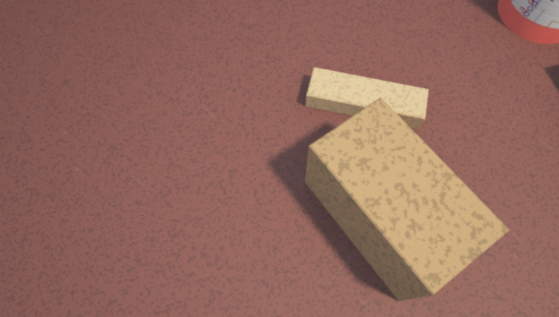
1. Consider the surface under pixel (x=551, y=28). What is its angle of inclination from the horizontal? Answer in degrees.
approximately 89°
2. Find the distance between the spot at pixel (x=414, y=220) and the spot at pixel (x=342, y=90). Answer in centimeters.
approximately 10.2 cm
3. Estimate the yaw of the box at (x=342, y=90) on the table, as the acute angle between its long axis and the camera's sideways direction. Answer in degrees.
approximately 14°
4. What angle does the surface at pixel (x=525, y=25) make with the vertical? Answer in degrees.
approximately 0°
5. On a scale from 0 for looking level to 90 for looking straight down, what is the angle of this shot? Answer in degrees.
approximately 67°
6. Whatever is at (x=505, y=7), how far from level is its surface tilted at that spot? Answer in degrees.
approximately 90°
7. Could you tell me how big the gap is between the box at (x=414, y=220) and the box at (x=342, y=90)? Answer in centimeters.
approximately 1.7 cm
